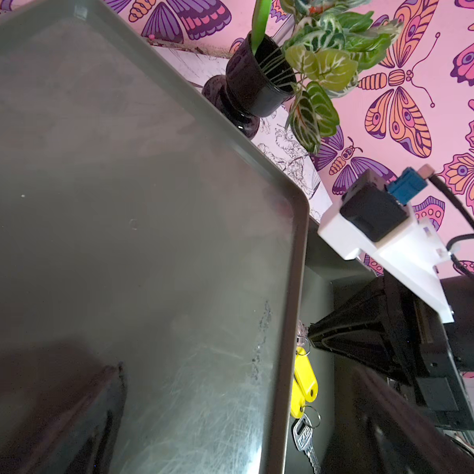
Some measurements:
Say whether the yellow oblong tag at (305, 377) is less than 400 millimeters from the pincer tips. Yep
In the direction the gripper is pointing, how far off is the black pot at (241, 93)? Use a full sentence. Depth-wise, along the approach, the black pot at (241, 93) lies in front of the fingers by 33.5 centimeters.
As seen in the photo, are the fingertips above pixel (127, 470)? Yep.
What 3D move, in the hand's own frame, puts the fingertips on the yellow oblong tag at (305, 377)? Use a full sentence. In the end effector's own frame, reaching the yellow oblong tag at (305, 377) takes a move of 5.8 centimeters to the right, 12.5 centimeters down and 9.2 centimeters forward.
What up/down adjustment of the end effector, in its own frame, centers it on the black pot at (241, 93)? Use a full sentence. The TCP, moving up or down in the end effector's frame to center on the black pot at (241, 93), needs to go 8.3 centimeters up.
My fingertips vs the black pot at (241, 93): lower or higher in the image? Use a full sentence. The fingertips are lower in the image.
